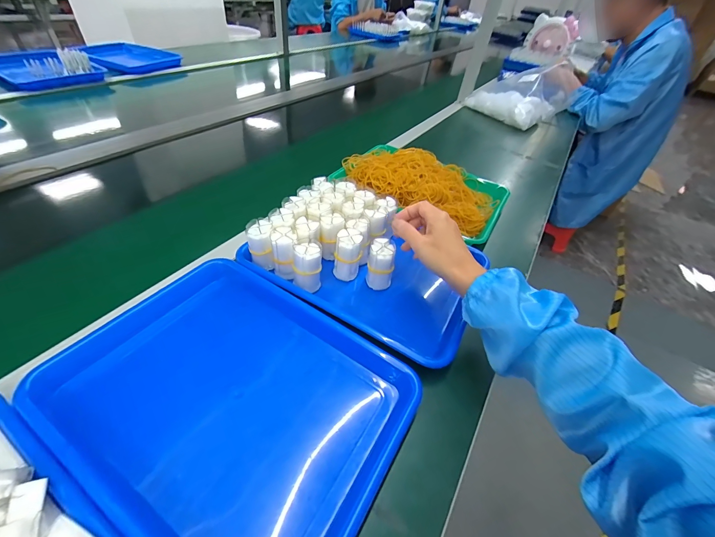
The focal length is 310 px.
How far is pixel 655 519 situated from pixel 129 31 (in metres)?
2.533

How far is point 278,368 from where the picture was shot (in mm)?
378

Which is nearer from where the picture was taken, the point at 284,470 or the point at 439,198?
the point at 284,470

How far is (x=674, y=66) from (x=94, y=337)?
1718mm

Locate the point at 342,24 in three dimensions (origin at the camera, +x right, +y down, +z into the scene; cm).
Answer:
(-9.9, -157.6, 202.9)

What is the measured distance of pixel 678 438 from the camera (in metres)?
0.213

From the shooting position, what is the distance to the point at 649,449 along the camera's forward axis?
0.706 ft

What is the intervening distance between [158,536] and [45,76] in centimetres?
120.2

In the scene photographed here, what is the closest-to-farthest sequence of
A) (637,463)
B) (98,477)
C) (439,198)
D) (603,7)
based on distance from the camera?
(637,463)
(98,477)
(439,198)
(603,7)

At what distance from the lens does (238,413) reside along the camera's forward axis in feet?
1.113

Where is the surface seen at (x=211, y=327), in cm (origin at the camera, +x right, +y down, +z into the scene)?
(-18.9, 7.7, 40.6)

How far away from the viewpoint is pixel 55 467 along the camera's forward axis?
0.834 feet

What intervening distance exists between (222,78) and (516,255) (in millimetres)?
2204

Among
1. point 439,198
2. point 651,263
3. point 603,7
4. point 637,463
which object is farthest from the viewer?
point 651,263

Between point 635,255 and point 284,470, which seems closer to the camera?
point 284,470

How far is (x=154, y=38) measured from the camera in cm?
185.3

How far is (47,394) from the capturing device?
0.295 meters

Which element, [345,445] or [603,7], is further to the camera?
[603,7]

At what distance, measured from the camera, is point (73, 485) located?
249mm

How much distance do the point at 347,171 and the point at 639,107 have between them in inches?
48.04

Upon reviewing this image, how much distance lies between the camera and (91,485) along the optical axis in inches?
9.89

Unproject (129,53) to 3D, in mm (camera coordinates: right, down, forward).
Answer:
(-836, -787, 1148)

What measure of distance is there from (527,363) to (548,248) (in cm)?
152.3
